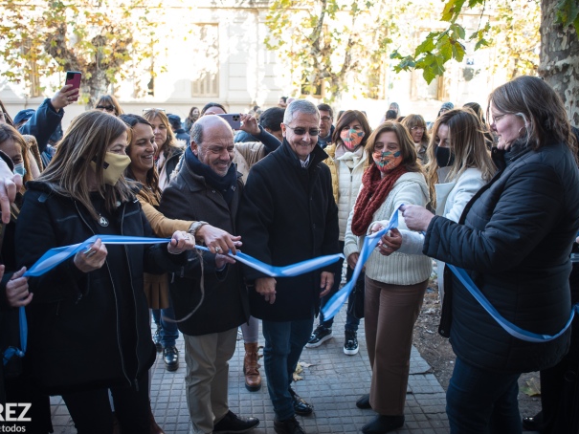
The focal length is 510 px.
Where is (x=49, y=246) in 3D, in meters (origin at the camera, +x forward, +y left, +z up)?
(2.46, 1.16, -0.14)

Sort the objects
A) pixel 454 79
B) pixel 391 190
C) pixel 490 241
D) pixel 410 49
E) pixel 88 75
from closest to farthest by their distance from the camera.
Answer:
pixel 490 241 < pixel 391 190 < pixel 88 75 < pixel 410 49 < pixel 454 79

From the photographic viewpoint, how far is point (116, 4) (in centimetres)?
1370

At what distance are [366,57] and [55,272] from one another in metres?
15.4

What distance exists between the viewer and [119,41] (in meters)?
14.4

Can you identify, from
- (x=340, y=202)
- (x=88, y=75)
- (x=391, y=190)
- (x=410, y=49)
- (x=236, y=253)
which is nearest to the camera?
(x=236, y=253)

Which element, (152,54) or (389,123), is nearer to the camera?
(389,123)

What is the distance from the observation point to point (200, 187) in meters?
3.25

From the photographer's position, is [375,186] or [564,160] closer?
[564,160]

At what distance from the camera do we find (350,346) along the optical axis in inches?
200

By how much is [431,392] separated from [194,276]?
96.6 inches

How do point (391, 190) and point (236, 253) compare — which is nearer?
point (236, 253)

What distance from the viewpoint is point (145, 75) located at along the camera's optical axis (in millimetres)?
18200

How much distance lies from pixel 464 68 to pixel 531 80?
65.8 feet

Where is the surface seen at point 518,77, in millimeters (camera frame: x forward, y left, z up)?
(2591, -1149, 701)

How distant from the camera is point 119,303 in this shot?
263 centimetres

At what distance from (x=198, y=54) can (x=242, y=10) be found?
103 inches

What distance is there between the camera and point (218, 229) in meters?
2.92

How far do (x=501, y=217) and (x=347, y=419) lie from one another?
226 centimetres

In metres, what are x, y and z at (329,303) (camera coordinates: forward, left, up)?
(3.35, -0.26, -0.56)

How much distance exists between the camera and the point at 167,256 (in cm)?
285

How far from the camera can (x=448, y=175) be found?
3.85 m

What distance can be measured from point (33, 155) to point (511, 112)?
342 centimetres
